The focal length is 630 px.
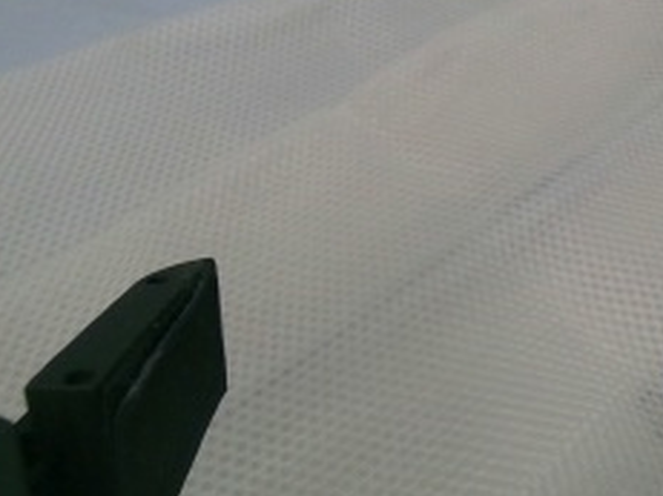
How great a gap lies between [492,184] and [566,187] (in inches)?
1.26

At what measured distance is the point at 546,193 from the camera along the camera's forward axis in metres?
0.248

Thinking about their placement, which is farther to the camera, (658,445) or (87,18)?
(87,18)

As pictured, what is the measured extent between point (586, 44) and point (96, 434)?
296mm

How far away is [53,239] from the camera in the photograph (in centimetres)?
22.7

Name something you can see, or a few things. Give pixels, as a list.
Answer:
- mesh [426, 184]

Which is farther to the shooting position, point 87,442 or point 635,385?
point 635,385

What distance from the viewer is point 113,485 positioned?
0.068 metres

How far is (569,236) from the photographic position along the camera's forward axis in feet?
0.783

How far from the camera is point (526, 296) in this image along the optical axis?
225mm

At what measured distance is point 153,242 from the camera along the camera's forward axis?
0.749 feet

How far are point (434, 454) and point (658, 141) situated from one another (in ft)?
0.575

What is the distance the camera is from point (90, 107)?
0.256m

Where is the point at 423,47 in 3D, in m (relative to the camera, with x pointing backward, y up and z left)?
(-0.284, 0.092, -0.043)

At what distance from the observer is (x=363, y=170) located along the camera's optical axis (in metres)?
0.248

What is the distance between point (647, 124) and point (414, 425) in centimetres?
17.7

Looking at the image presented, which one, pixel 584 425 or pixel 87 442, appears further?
pixel 584 425

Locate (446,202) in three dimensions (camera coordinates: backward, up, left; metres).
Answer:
(-0.244, 0.018, -0.046)
